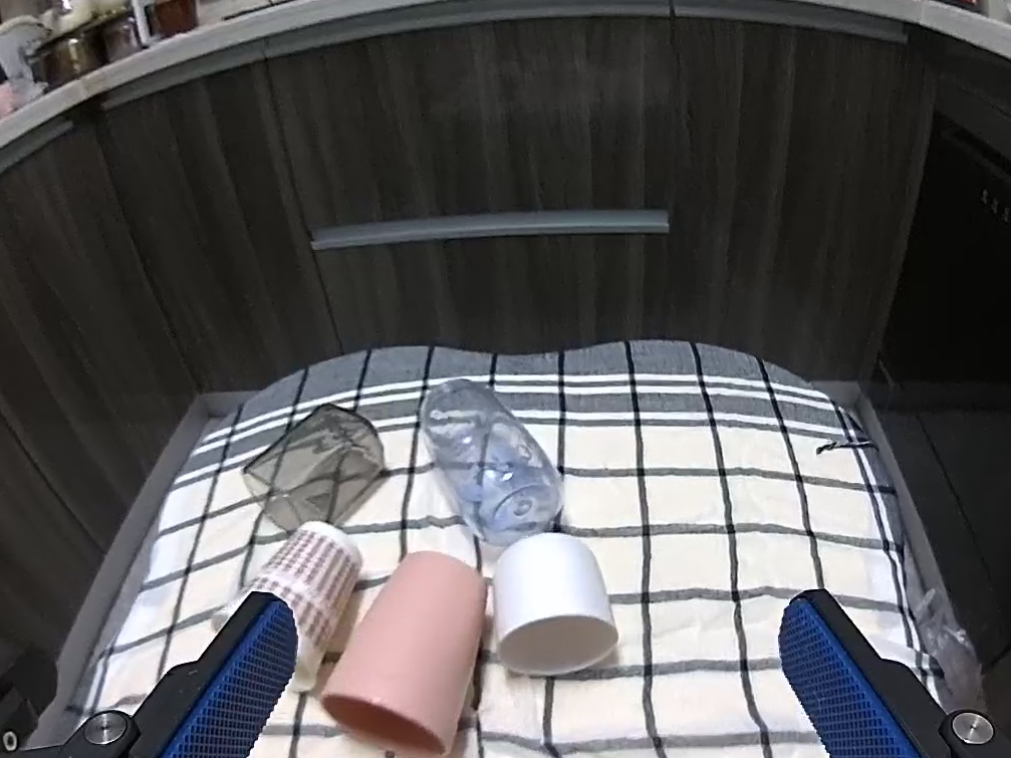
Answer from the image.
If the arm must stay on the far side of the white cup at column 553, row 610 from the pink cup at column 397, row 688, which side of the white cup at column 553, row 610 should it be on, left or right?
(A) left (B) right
B
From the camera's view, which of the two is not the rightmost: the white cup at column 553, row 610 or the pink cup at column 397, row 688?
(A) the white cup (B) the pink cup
B
